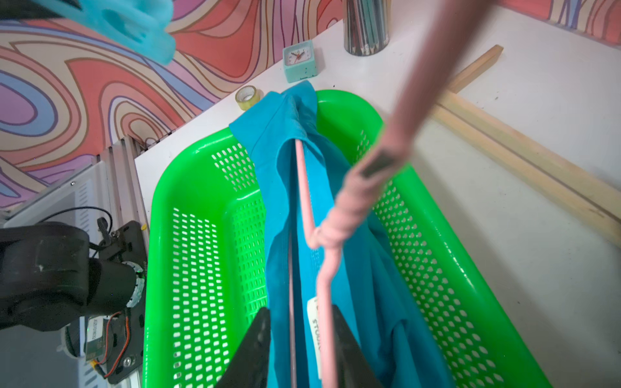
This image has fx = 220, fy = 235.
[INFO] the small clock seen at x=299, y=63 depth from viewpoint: 400mm
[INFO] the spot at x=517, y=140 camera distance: 241mm
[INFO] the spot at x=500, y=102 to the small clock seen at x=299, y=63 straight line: 318mm
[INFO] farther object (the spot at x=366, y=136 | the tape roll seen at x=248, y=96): the tape roll seen at x=248, y=96
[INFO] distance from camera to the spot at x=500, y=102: 308mm
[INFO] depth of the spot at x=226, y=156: 281mm
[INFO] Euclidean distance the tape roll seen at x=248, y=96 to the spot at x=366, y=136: 284mm
